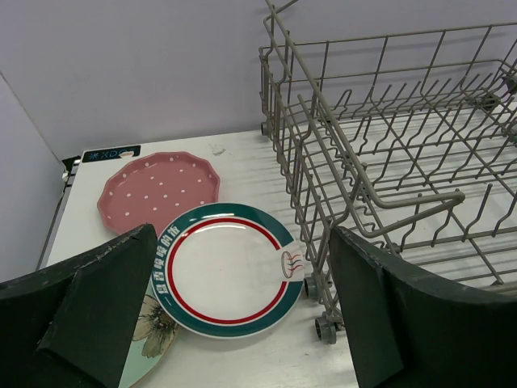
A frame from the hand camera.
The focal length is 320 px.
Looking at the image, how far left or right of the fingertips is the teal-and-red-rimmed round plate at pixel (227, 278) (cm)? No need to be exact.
Left 3 centimeters.

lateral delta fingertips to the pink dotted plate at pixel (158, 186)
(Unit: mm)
Left 157 millimeters.

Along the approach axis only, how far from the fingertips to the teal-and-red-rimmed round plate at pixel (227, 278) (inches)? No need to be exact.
4 inches.

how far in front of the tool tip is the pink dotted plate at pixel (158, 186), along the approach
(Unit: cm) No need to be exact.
27 centimeters.

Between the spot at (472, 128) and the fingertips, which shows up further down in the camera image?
The fingertips.

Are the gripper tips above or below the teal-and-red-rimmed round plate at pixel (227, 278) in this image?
Above.

